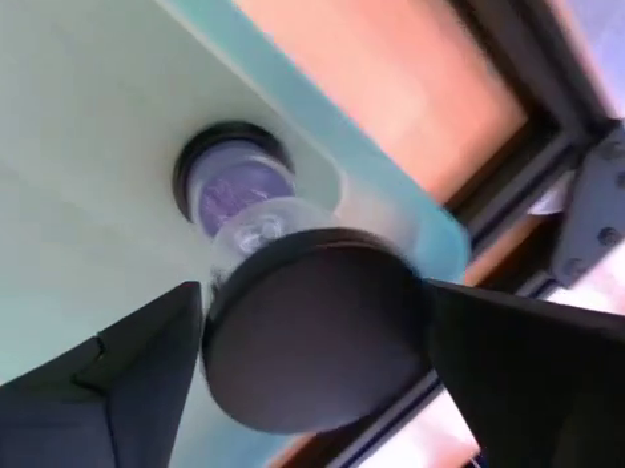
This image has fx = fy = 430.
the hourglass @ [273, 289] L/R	left
